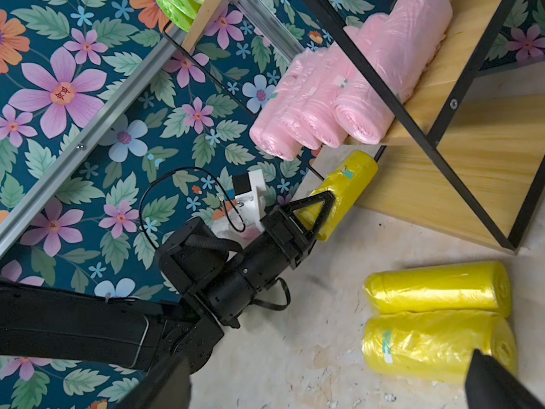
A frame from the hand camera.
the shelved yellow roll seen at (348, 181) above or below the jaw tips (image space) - above
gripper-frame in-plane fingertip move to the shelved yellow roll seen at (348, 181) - 1.5 inches right, 4.5 inches down
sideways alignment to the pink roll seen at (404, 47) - 2.7 inches right
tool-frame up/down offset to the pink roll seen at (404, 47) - 2.2 inches up
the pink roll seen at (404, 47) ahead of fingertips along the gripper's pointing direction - 9.3 inches
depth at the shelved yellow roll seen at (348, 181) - 17.9 inches
